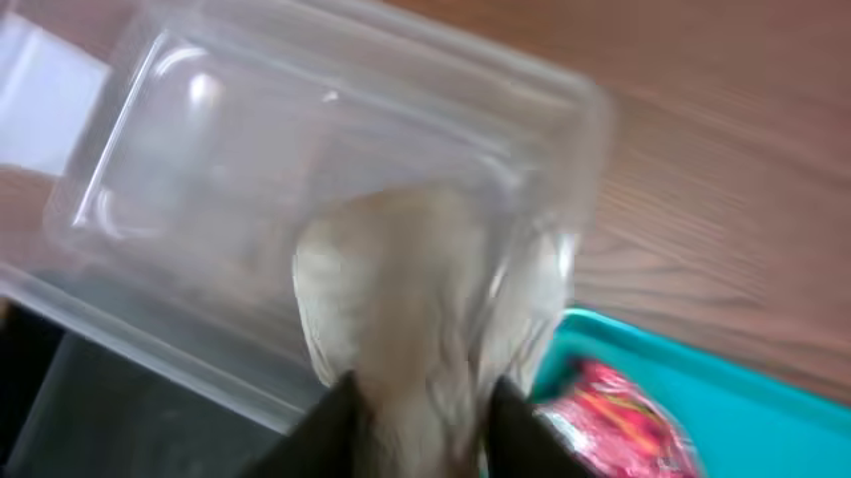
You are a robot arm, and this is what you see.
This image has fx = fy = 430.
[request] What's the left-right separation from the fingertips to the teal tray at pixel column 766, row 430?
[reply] For the fingers to line up with the teal tray, the hand should shift 19.9 centimeters to the right.
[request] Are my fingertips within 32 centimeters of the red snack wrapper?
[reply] yep
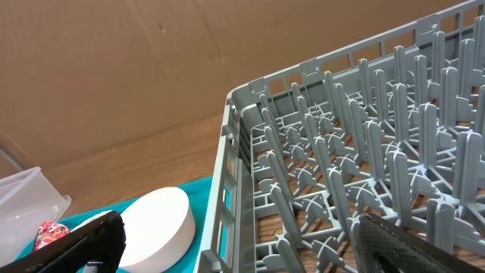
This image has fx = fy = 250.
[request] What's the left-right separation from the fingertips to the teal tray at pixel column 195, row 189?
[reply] For the fingers to line up with the teal tray, the hand should shift 7.6 centimeters to the left.
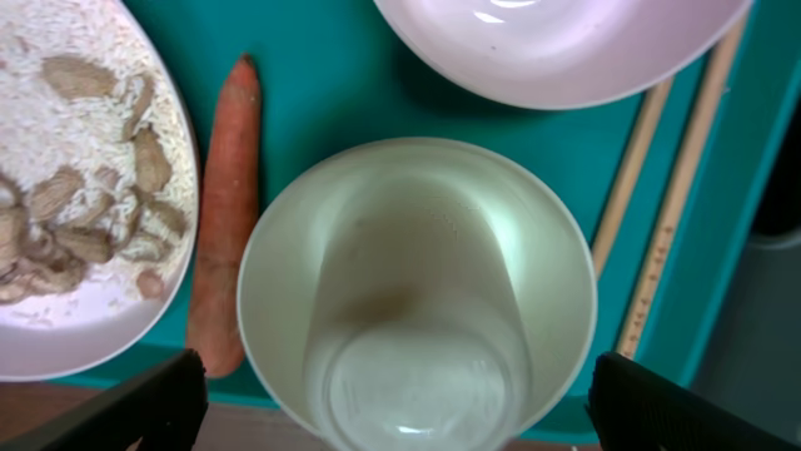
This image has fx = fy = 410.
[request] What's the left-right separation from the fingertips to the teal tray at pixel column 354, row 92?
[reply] For the fingers to line up with the teal tray, the hand should shift 1.8 centimeters to the left.
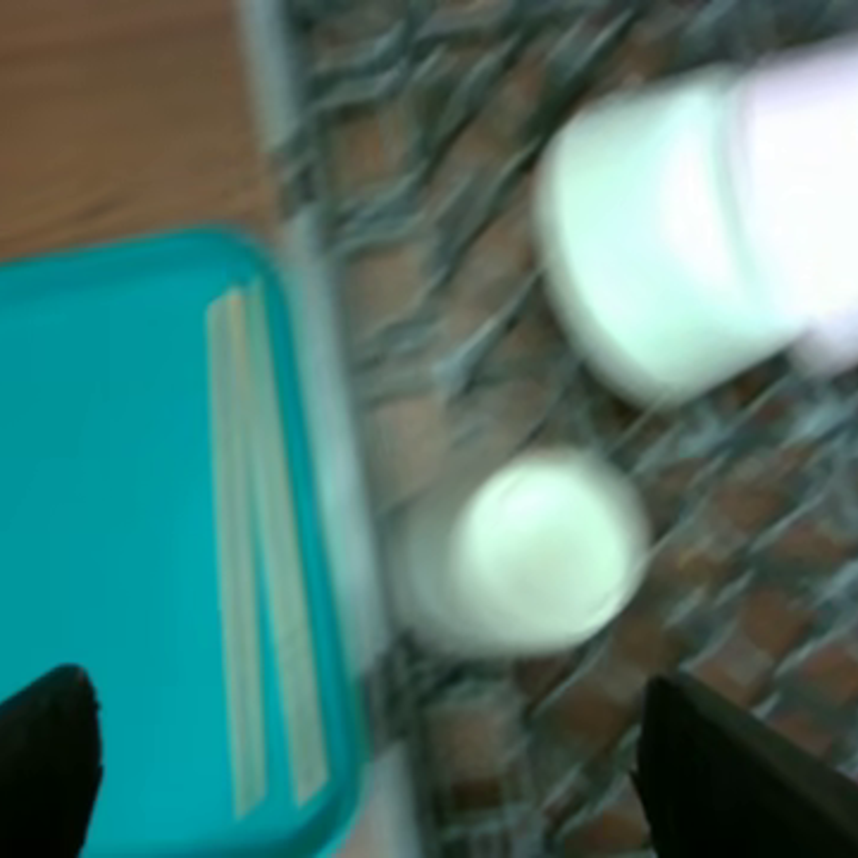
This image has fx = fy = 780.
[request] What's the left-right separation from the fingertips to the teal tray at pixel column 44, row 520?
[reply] For the fingers to line up with the teal tray, the hand should shift 16.0 centimeters to the left.
